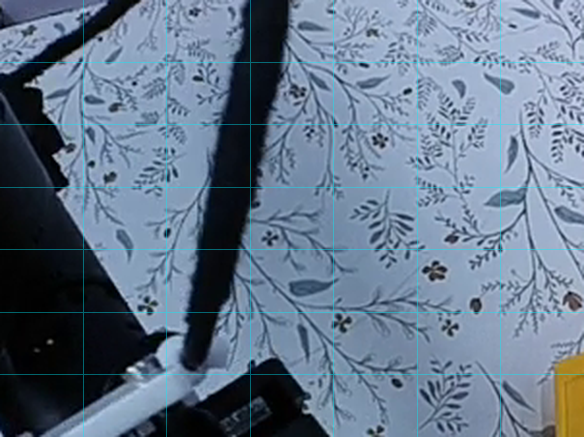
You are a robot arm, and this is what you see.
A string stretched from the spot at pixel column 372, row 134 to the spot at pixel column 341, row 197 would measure 3 inches.
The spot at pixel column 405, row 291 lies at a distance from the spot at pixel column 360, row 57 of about 10 inches.
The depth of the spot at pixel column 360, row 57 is 24 inches.
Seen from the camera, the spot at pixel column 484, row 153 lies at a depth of 21 inches.
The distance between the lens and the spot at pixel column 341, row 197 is 20 inches.
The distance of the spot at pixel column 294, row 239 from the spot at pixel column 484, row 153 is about 7 inches.
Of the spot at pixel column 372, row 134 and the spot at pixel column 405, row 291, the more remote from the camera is the spot at pixel column 372, row 134.
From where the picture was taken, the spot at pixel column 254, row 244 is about 19 inches away.
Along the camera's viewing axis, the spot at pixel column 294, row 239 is 19 inches out.
